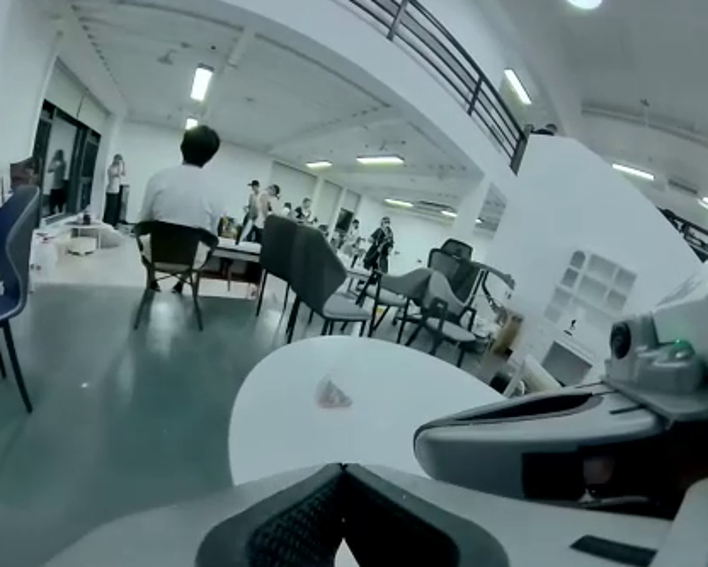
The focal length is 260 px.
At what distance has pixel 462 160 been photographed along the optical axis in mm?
3701

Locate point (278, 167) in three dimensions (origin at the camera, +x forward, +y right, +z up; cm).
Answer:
(554.7, -164.2, 262.5)

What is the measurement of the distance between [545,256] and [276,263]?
3.989 meters

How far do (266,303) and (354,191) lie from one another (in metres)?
4.056

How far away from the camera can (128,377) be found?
928mm

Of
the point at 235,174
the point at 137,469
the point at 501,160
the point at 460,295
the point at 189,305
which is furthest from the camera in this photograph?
the point at 235,174

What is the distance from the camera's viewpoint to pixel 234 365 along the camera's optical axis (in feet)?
4.414

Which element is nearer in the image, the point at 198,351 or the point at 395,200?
the point at 198,351

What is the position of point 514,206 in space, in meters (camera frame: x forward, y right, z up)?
(4.228, 2.826, 1.443)

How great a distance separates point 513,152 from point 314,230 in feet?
16.235

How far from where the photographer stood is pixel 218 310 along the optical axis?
1955mm

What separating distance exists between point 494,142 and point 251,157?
4867mm

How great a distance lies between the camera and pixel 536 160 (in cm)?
400.7

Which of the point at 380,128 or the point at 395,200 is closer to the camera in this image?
the point at 380,128

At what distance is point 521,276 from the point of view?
3855mm

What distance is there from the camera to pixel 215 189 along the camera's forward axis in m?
1.385

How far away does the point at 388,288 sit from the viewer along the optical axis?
209.4cm

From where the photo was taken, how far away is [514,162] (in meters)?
4.374

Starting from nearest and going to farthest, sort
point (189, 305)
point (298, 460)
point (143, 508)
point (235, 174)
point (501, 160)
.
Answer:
point (298, 460), point (143, 508), point (189, 305), point (501, 160), point (235, 174)

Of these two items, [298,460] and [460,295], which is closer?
[298,460]

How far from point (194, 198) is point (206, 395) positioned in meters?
1.053

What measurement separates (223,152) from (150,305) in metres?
4.844

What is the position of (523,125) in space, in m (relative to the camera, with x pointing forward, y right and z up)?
(4.308, 3.242, 3.199)
